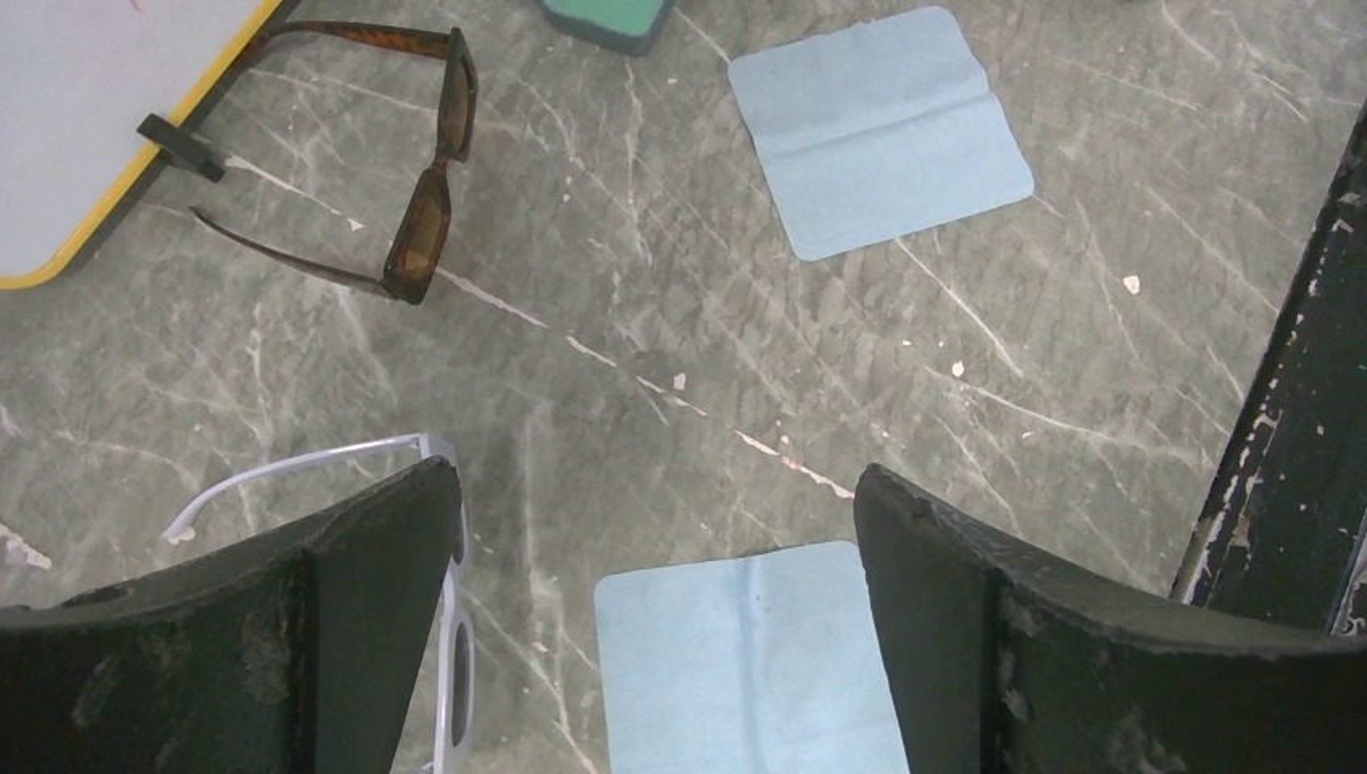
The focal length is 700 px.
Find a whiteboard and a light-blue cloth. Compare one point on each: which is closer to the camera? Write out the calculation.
Whiteboard: at (107, 60), depth ≈ 34.8 cm
Light-blue cloth: at (871, 108), depth ≈ 39.1 cm
Compare the depths: 34.8 < 39.1
Closer: whiteboard
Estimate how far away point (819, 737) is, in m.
0.316
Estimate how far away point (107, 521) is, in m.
0.346
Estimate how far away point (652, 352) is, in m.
0.361
